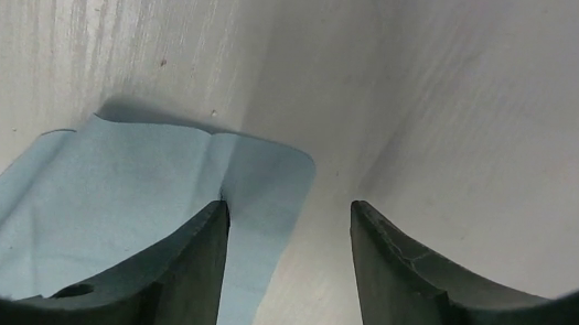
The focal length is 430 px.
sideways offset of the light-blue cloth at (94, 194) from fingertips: left 67 mm
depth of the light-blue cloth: 148 mm
